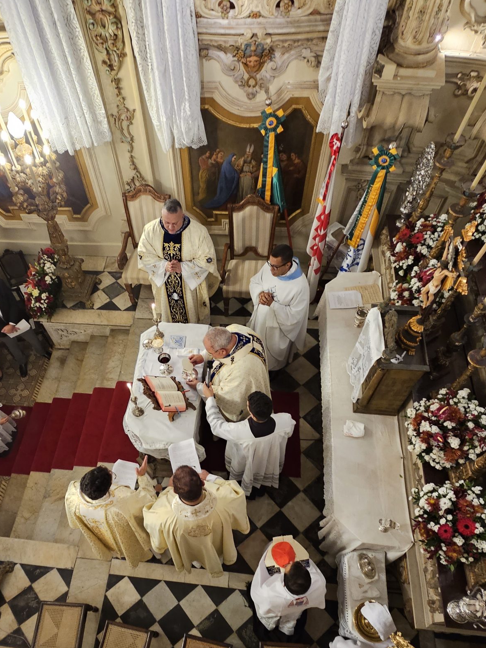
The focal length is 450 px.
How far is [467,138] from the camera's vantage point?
527cm

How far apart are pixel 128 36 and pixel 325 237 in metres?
3.43

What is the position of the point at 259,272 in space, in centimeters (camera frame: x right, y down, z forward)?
(18, -62, 624)

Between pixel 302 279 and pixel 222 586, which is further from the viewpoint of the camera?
pixel 302 279

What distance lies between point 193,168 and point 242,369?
3.66 meters

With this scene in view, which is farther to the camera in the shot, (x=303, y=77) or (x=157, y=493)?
(x=303, y=77)

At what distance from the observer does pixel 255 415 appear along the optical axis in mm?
3912

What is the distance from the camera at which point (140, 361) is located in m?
5.31

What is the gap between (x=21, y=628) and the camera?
4.23m

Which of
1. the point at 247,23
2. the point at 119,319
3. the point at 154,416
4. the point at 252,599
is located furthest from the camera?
the point at 119,319

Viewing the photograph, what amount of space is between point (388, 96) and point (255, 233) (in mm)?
2317

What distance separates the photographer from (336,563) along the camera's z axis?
454cm

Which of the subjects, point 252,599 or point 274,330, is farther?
point 274,330

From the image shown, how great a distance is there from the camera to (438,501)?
338cm

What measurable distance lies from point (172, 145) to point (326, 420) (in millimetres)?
4384

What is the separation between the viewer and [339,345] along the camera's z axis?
522 centimetres

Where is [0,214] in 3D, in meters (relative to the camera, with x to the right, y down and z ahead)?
(-4.24, -1.84, 7.87)

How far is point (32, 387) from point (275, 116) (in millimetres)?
5274

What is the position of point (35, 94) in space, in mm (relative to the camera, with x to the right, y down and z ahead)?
(-2699, -2866, 6112)

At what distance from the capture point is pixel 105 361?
6.63 metres

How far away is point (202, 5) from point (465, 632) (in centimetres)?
698

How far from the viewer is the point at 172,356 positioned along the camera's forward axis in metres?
5.37

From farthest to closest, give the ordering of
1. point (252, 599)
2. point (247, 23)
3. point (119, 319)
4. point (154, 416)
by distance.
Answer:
1. point (119, 319)
2. point (247, 23)
3. point (154, 416)
4. point (252, 599)
